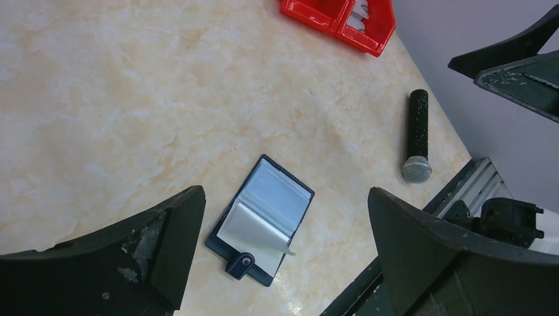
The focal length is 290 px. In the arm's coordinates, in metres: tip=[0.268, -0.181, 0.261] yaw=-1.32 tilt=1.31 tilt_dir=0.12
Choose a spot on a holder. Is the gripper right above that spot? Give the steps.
Holder: pixel (277, 198)
Going straight down, the gripper lands at: (196, 244)
Offset right in the picture: about 0.105 m
Offset up in the picture: about 0.070 m
Picture right, in the arm's axes = (cos(yaw), sin(yaw)) = (cos(-1.32), sin(-1.32)) = (0.248, -0.969)
Picture up, in the arm's axes = (-sin(yaw), cos(yaw)) = (0.969, 0.248)
Move = offset right * picture right + offset up * picture up = 0.105 * (0.248, -0.969) + 0.070 * (0.969, 0.248) = (0.094, -0.084) m
New position = tip + move = (0.268, -0.181) + (0.094, -0.084) = (0.362, -0.265) m
Distance to move = sqrt(0.094^2 + (-0.084)^2) = 0.126 m
Lined up (within 0.02 m)? 0.126 >= 0.02, so no
